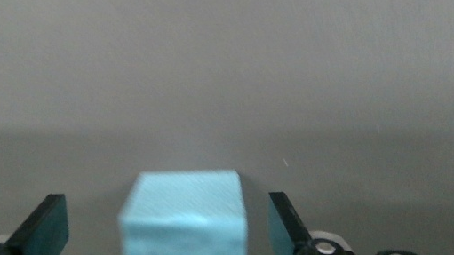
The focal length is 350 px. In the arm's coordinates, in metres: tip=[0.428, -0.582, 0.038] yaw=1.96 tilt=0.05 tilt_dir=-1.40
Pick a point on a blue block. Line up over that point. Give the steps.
Blue block: at (183, 236)
Where the gripper would land: (168, 215)
Gap right in the picture ≈ 0.008 m
Gap up in the picture ≈ -0.005 m
Picture right, in the arm's axes = (cos(yaw), sin(yaw)) = (cos(1.96), sin(1.96)) = (-0.379, 0.925)
Picture up, in the arm's axes = (-sin(yaw), cos(yaw)) = (-0.925, -0.379)
Move = gap right * picture right + gap up * picture up = 0.008 * (-0.379, 0.925) + (-0.005) * (-0.925, -0.379) = (0.002, 0.009) m
Target = tip + move = (0.428, -0.582) + (0.002, 0.009) = (0.430, -0.573) m
Distance to move = sqrt(0.002^2 + 0.009^2) = 0.009 m
Lined up before moving (within 0.02 m)? 0.009 < 0.02, so yes
